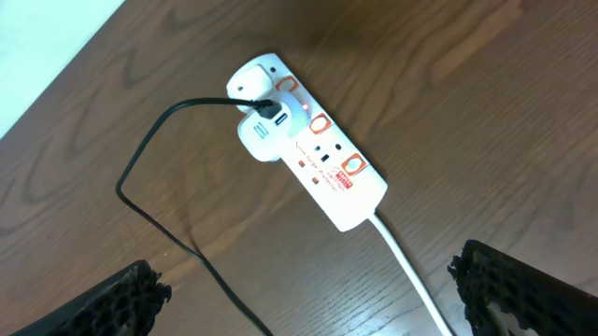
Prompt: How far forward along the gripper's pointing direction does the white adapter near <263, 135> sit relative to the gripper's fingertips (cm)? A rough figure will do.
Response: I'd say 20 centimeters.

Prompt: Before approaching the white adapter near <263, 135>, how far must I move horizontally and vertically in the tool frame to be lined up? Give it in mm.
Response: Shift 33 millimeters left and 22 millimeters down.

